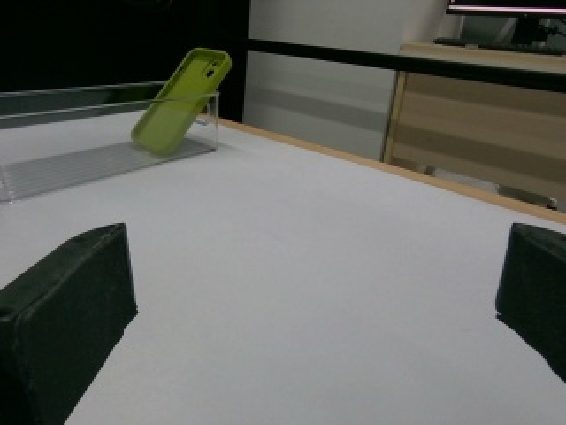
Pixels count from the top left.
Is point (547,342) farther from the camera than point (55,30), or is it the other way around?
Point (55,30).
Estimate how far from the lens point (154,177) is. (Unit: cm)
Approx. 40.9 centimetres.
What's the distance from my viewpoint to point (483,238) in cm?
Approx. 33.4 centimetres.
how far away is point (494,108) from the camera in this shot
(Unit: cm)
Approx. 130.6 centimetres.
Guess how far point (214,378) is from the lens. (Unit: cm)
Approx. 18.7 centimetres.
